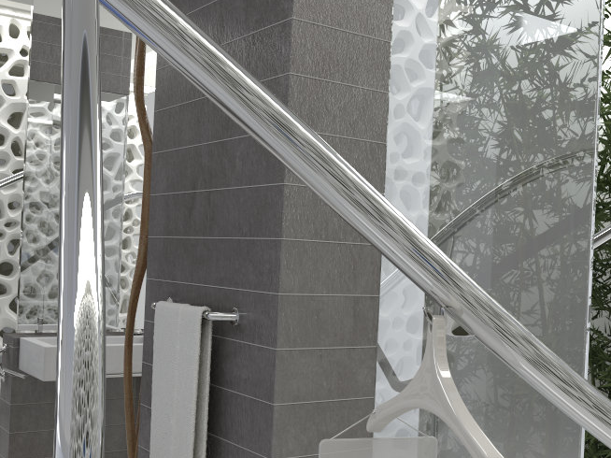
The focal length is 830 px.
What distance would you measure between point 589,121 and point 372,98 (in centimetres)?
89

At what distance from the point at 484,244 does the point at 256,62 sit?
83cm

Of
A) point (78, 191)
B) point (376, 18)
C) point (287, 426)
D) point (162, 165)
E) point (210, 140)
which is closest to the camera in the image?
point (78, 191)

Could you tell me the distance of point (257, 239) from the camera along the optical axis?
2092 mm

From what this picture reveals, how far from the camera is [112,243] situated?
4284 millimetres

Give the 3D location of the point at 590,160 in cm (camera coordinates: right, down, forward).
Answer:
(92, -22, 266)

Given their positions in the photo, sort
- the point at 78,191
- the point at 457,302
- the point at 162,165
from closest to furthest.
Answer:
the point at 78,191
the point at 457,302
the point at 162,165

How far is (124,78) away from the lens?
14.2 feet

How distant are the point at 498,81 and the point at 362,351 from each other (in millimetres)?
901

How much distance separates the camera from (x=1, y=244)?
6.15m

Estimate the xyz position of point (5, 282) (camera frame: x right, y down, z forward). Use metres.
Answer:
(-2.23, 0.40, 6.18)

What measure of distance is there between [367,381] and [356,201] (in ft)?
3.79

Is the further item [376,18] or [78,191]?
[376,18]

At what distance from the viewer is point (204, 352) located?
7.15ft

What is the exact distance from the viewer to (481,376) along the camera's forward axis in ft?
7.81

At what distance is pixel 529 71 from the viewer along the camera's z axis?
8.17 feet

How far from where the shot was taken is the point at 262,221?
208 centimetres

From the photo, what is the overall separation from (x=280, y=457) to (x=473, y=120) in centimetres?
108

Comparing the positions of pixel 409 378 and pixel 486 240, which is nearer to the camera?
pixel 409 378

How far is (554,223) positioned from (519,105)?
388 millimetres

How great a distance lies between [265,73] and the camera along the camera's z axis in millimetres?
2107

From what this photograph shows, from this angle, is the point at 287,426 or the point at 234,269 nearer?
the point at 287,426

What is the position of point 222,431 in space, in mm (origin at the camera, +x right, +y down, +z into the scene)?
(-219, 537, 2184)
